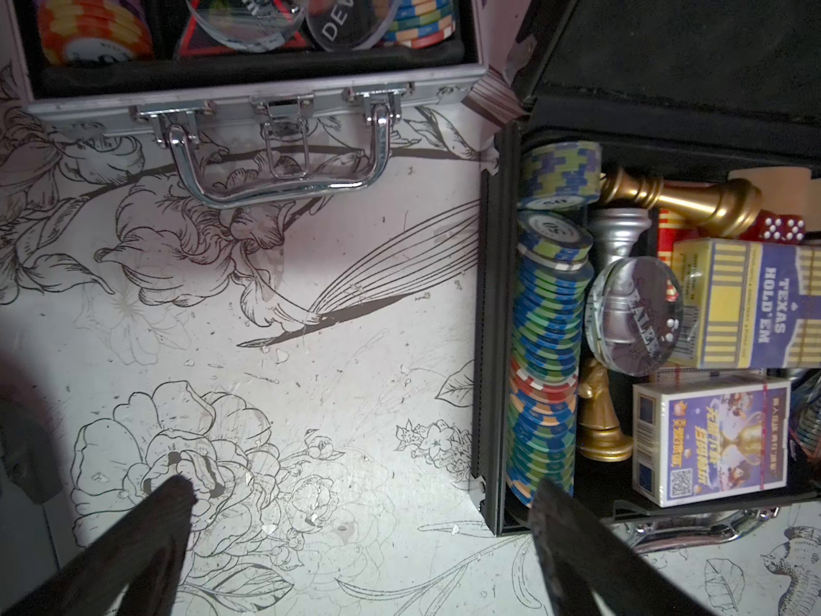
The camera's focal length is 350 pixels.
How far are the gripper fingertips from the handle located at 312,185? 0.139 m.
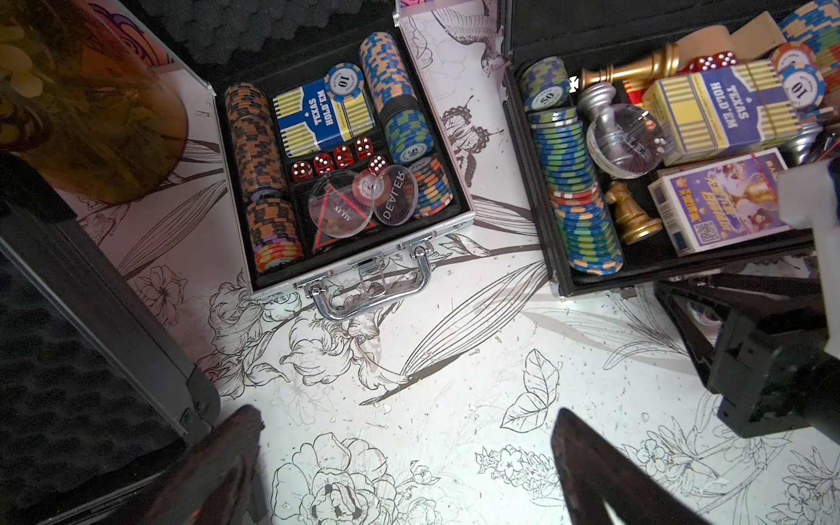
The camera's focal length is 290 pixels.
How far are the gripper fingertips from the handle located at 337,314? 0.174 m.
